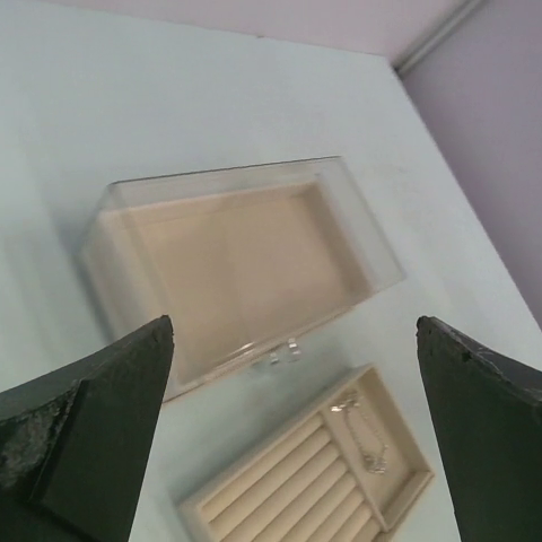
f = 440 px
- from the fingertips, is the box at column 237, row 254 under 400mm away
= yes
